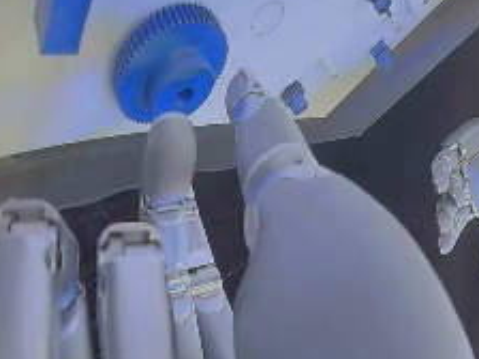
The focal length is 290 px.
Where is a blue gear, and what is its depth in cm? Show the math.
Location: (176, 56)
Opposite edges: (124, 111), (214, 20)
Span in the image = sqrt((214 - 124)**2 + (111 - 20)**2) = 128 px
Real span ~ 5.5 cm
Distance from the camera = focal length * real span / span in the image = 290 * 5.5 / 128 = 12.5 cm
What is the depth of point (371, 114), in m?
0.618
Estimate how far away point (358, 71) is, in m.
0.321
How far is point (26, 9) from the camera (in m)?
0.070
